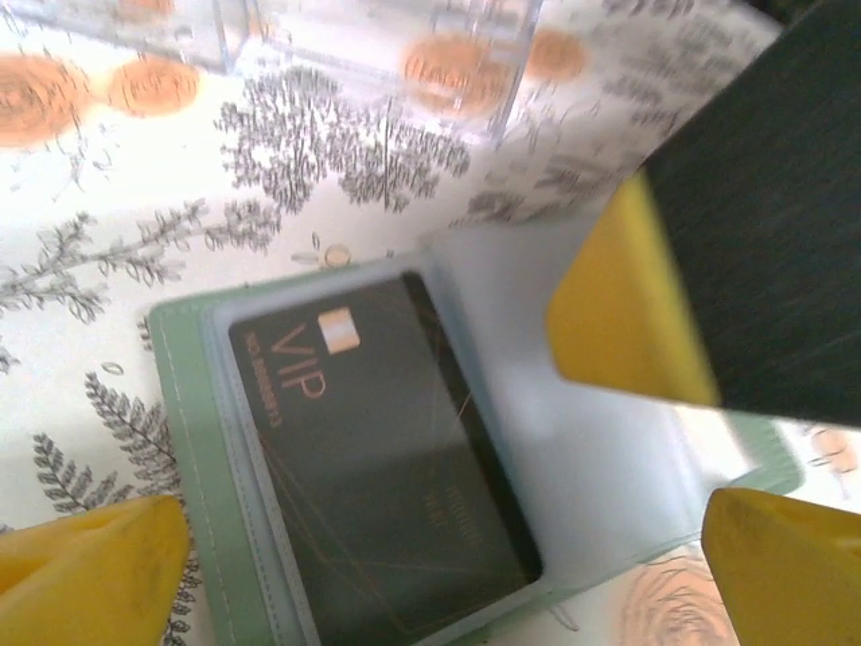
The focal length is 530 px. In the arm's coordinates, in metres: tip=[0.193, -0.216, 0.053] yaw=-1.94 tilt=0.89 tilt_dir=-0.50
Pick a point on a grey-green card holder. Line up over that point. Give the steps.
Grey-green card holder: pixel (182, 417)
Going straight down, the gripper lands at: (421, 527)
Gap right in the picture ~ -0.060 m
Gap up in the picture ~ 0.026 m
Picture right, in the arm's axes = (cos(yaw), sin(yaw)) = (cos(-1.94), sin(-1.94)) = (-0.361, -0.933)
Picture up, in the arm's axes = (-sin(yaw), cos(yaw)) = (0.933, -0.361)
Move = gap right * picture right + gap up * picture up = -0.060 * (-0.361, -0.933) + 0.026 * (0.933, -0.361) = (0.046, 0.047) m
New position = tip + move = (0.193, -0.216) + (0.046, 0.047) = (0.239, -0.169) m
Length of the move = sqrt(0.046**2 + 0.047**2) = 0.066 m
Already lined up (within 0.02 m)? 0.066 >= 0.02, so no
